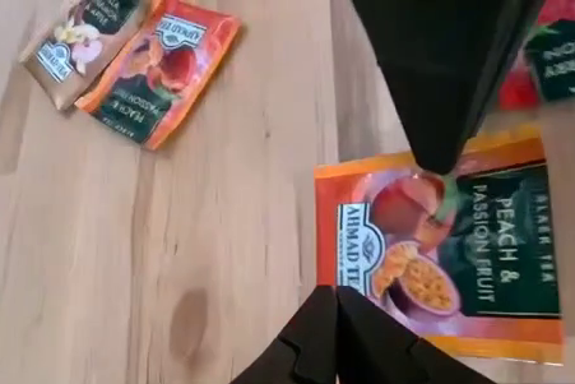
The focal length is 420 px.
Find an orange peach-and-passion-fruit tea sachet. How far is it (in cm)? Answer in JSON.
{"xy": [436, 241], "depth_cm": 14.0}
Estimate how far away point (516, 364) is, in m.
0.124
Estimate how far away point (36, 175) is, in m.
0.220
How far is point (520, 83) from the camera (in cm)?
14.4
